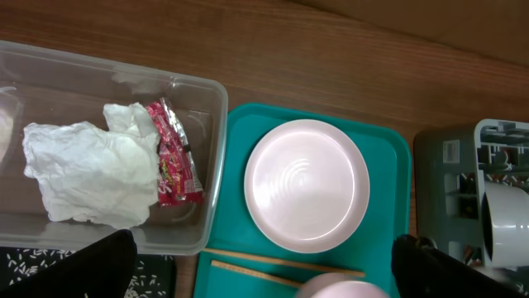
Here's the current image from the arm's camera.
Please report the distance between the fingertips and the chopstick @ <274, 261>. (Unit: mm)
about 304 millimetres
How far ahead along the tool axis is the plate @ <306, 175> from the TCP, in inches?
about 10.7 inches
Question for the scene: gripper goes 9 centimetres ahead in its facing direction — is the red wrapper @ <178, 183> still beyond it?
yes
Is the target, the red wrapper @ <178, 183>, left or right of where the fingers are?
left
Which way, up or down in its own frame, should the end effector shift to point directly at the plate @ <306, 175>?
down
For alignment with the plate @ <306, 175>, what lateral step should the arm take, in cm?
right by 6.1 centimetres
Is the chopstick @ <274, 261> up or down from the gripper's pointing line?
down
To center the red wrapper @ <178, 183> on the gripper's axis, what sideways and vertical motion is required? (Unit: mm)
left by 113 millimetres and down by 122 millimetres
